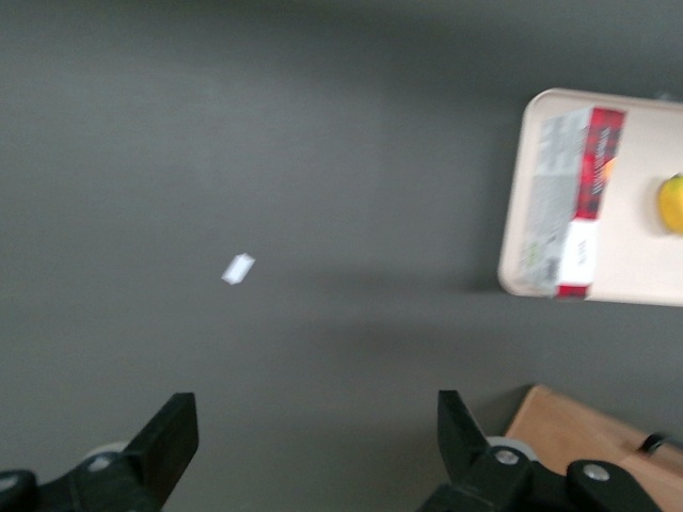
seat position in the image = No seat visible.
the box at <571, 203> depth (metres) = 0.47
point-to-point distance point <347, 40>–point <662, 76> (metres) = 0.41
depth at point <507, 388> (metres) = 0.60
